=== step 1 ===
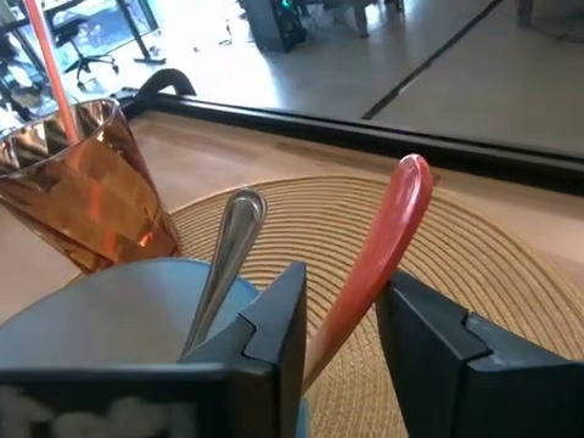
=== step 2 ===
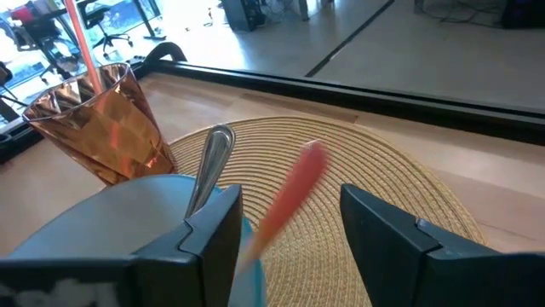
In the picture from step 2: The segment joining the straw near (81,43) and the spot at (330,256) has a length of 28.4 cm.
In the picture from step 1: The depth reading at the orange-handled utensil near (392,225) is 9.2 cm.
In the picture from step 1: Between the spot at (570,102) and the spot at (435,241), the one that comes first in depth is the spot at (435,241).
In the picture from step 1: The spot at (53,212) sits 22.8 cm from the camera.
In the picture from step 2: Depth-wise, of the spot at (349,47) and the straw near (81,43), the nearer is the straw near (81,43).
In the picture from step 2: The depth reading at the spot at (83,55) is 25.6 cm.
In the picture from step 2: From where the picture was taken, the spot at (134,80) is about 23.7 cm away.
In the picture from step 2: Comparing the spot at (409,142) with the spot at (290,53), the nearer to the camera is the spot at (409,142).
